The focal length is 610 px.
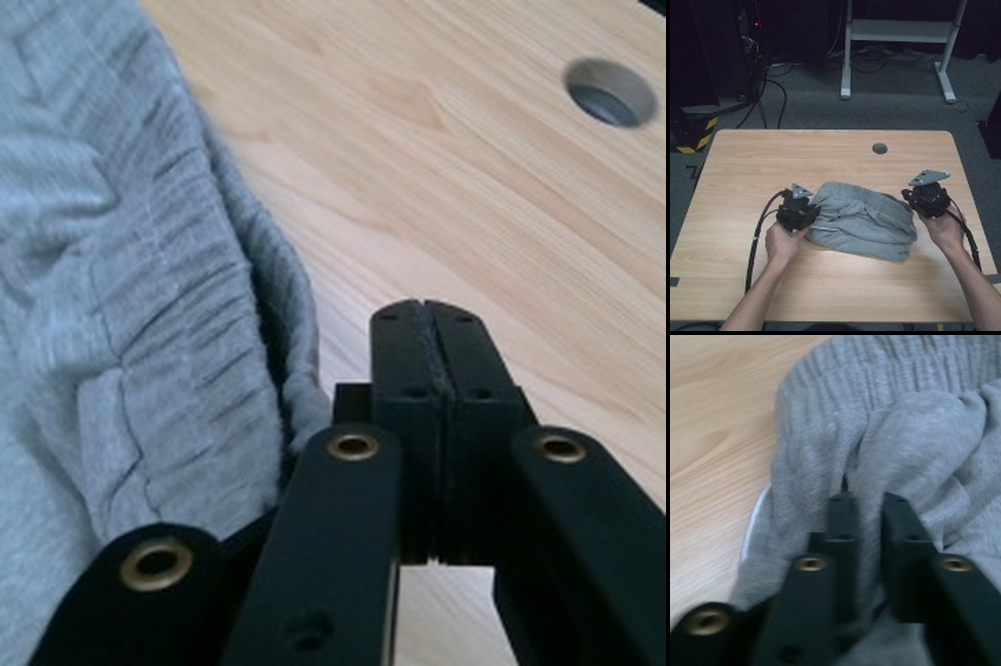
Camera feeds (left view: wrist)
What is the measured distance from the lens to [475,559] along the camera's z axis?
82mm

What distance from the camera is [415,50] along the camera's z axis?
0.29 m

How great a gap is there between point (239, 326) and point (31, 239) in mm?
83

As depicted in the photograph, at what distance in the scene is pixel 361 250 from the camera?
22.8 cm

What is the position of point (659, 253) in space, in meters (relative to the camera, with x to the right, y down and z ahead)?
(0.139, -0.034, 0.247)

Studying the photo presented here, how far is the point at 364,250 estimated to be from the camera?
228mm

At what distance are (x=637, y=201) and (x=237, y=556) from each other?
10.11 inches

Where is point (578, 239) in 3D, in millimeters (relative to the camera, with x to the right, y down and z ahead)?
(102, -39, 244)

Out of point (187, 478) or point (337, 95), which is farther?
point (337, 95)

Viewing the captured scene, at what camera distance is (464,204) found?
245 millimetres

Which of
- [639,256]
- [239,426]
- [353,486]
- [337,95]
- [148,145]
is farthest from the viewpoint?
[337,95]

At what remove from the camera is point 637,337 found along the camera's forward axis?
22.5cm

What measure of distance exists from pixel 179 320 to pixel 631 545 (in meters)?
0.13

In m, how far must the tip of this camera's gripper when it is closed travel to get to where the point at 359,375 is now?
0.09

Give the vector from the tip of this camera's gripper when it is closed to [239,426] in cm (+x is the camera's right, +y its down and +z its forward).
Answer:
(-3.8, 1.6, 3.3)

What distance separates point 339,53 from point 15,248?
167mm

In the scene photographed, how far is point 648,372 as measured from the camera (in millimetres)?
219

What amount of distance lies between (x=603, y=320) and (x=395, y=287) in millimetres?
83

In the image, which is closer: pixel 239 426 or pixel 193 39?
pixel 239 426

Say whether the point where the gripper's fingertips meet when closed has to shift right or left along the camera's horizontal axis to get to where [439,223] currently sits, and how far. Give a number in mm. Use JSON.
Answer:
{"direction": "right", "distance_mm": 27}

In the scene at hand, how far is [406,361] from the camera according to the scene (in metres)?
0.10

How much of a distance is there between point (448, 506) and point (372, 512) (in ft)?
0.08

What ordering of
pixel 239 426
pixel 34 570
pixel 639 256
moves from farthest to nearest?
pixel 639 256 → pixel 34 570 → pixel 239 426

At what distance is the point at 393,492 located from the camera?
0.07 m

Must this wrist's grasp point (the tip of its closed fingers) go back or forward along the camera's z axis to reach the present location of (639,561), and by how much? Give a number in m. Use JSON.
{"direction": "back", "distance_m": 0.058}

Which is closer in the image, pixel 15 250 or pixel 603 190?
pixel 15 250

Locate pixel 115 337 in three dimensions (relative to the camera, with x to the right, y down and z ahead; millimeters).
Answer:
(-61, 1, 174)
